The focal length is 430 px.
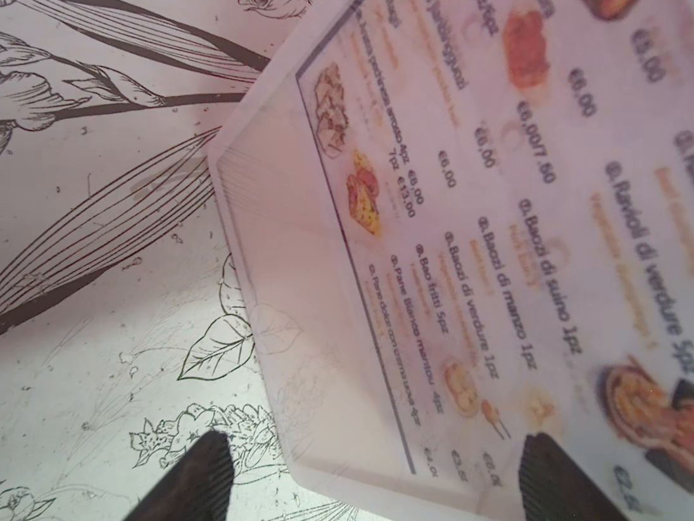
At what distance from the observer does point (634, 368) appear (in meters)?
0.078

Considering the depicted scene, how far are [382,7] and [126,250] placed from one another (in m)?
0.172

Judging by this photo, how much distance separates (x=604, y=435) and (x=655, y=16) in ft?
0.245

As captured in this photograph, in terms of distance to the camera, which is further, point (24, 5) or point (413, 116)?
point (24, 5)

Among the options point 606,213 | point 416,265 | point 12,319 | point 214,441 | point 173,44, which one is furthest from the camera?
point 173,44

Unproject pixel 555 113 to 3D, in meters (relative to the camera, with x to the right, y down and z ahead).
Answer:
(0.042, -0.028, 0.080)

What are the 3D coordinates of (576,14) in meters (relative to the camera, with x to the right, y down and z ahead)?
(0.043, -0.044, 0.073)

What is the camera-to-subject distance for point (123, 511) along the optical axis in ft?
0.686

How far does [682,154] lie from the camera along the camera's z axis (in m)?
0.064

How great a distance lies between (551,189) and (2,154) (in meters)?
0.243

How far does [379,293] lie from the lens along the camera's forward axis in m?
0.135

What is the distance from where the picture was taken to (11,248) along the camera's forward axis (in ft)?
0.684

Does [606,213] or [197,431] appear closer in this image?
[606,213]

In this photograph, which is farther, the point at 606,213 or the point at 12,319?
the point at 12,319

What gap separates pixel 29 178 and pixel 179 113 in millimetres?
74

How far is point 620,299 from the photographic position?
0.078 m

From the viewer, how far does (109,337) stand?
21.5cm

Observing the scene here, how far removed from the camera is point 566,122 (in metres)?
0.079

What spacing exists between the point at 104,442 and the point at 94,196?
0.353 feet

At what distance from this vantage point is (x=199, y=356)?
226mm

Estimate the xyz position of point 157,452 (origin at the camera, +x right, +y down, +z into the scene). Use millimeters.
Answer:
(-86, 82, 215)

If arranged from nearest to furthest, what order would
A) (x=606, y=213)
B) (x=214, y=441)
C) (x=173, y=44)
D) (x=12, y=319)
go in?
(x=606, y=213) → (x=214, y=441) → (x=12, y=319) → (x=173, y=44)

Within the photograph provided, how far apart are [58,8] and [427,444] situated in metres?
0.266
